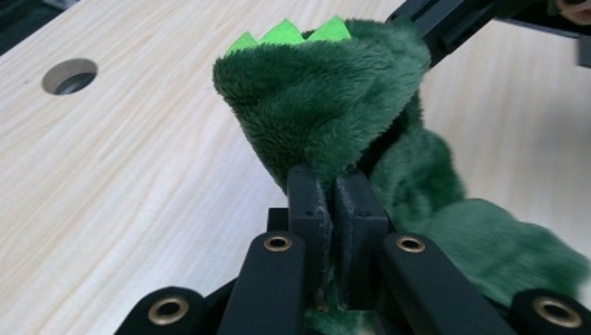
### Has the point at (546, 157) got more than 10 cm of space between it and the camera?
Yes.

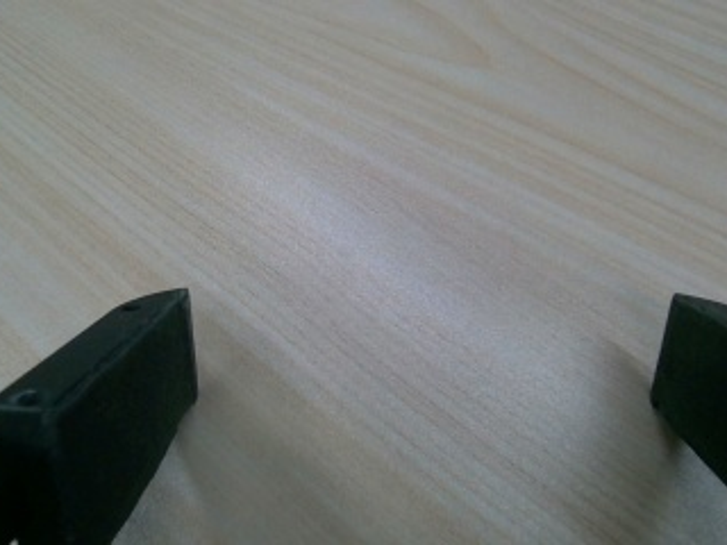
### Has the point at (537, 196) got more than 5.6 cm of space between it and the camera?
Yes.

